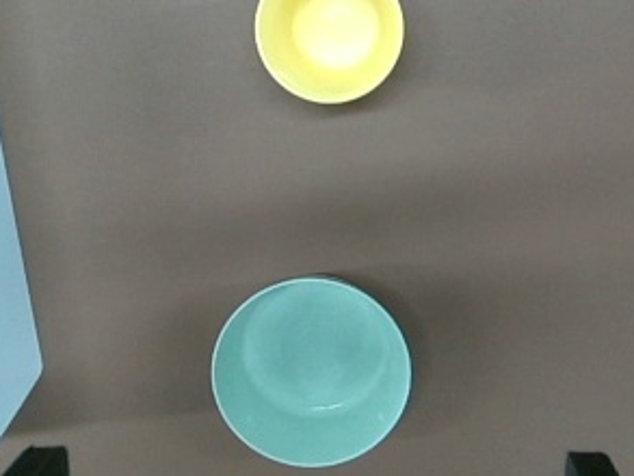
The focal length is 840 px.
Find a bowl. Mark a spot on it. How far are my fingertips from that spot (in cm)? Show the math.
Where the fingertips would meet: at (322, 465), depth ≈ 16.4 cm
Bowl: at (312, 360), depth ≈ 54.9 cm
Ahead = object depth - fingertip depth = 54.9 - 16.4 = 38.5 cm
Right of the fingertips ≈ -3.0 cm
Down from the fingertips ≈ 7.7 cm
Straight-line distance = sqrt(ahead^2 + right^2 + down^2) = sqrt(38.5^2 + (-3.0)^2 + 7.7^2) = 39.4 cm
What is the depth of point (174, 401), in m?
0.55
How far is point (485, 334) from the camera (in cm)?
54.7
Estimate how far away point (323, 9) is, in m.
0.51
